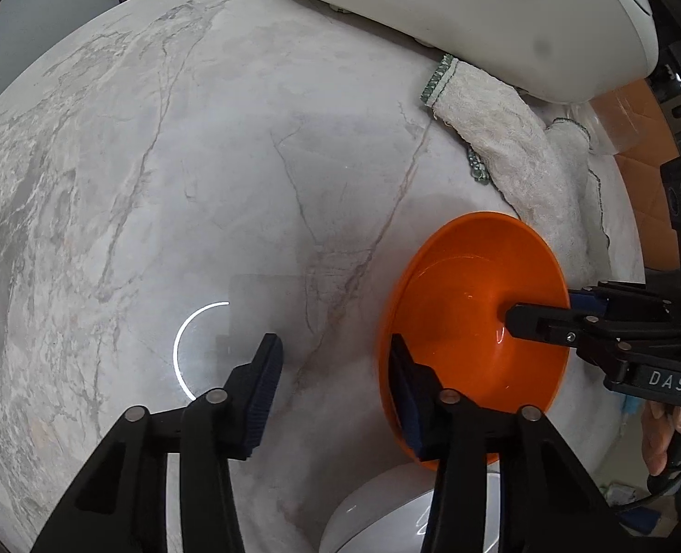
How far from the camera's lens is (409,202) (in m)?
0.145

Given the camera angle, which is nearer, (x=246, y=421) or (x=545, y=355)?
(x=246, y=421)

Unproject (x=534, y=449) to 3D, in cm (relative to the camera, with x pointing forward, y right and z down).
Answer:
(5.2, 5.1, 4.5)

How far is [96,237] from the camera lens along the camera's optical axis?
105 mm

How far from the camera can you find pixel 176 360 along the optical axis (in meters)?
0.110

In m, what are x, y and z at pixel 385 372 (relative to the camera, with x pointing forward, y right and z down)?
(0.096, 0.016, 0.034)

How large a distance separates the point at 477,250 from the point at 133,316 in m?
0.169

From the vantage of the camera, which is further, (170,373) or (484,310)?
(484,310)

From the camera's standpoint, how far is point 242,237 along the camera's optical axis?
0.122 m

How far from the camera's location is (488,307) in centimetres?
14.4

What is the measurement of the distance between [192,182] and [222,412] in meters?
0.102

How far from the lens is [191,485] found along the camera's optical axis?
0.046m

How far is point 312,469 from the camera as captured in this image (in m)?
0.121

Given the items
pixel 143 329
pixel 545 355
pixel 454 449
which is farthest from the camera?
pixel 545 355

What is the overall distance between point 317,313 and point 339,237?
3.7 cm

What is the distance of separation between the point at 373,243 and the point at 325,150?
0.054 metres

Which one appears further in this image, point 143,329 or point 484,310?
point 484,310

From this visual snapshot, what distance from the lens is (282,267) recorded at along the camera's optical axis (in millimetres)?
125

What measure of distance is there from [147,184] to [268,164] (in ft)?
0.206

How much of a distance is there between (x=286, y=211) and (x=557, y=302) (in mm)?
148

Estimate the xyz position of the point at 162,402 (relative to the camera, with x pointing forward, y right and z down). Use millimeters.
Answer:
(106, -83, 59)

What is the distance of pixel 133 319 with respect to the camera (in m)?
0.106

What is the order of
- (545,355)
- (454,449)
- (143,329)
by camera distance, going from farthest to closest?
(545,355)
(143,329)
(454,449)
